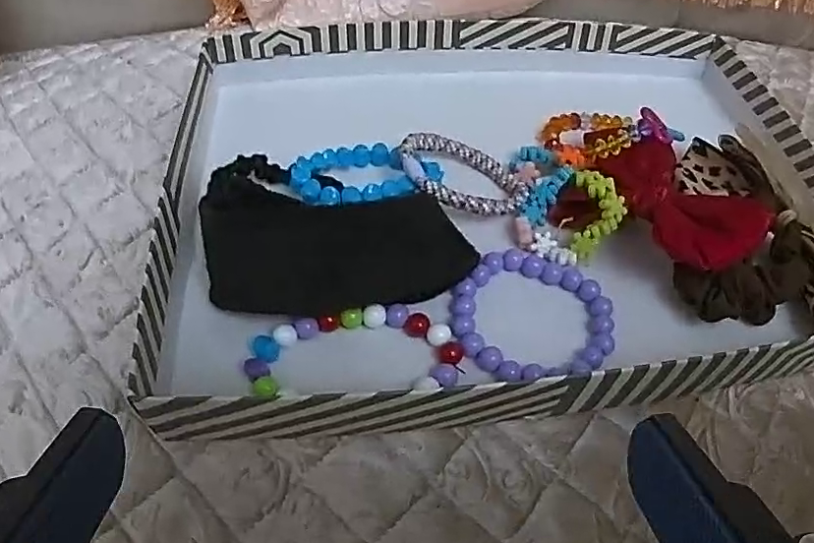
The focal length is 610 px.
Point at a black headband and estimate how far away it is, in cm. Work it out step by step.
Location: (325, 252)
Opposite edges: (199, 229), (479, 254)
Apparent size = sqrt((479 - 199)^2 + (254 - 229)^2) = 281 px
Actual size: about 10.8 cm
Distance from the camera = focal length * actual size / apparent size = 610 * 10.8 / 281 = 23.4 cm
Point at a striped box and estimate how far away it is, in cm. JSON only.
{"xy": [481, 399], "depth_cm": 19.4}
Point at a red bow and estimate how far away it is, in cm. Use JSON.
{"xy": [687, 212], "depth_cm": 23.9}
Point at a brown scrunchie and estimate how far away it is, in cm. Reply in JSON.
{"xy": [736, 291], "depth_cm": 22.6}
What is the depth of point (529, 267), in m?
0.256
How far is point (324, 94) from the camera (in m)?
0.342
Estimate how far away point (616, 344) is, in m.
0.236
